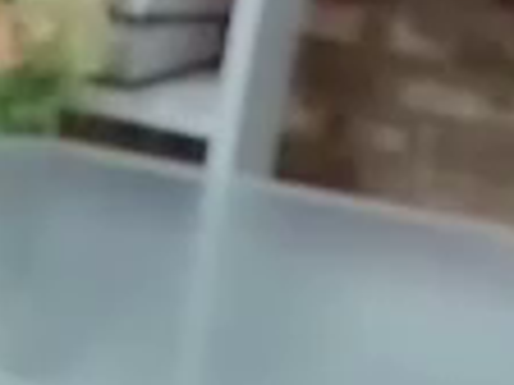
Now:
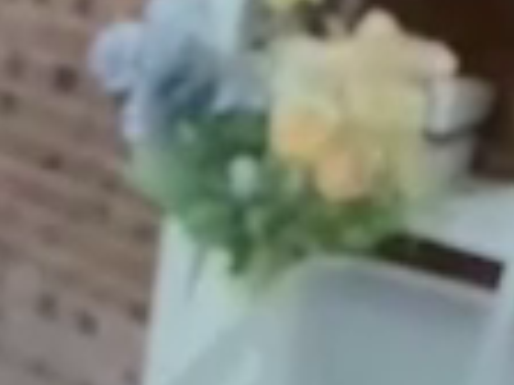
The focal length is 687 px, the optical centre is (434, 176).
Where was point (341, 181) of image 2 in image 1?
[1, 51]
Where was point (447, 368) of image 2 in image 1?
[143, 246]
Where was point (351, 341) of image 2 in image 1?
[44, 226]
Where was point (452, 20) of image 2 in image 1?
out of view
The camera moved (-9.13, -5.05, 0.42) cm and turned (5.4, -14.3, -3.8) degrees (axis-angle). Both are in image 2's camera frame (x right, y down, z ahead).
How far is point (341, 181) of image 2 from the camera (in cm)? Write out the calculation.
Same point in image 1: (1, 51)
Lens distortion: too large to triangulate
Depth ~ 39.3 cm
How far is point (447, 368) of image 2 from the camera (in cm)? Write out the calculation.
Same point in image 1: (143, 246)
Lens distortion: too large to triangulate
Depth ~ 45.2 cm
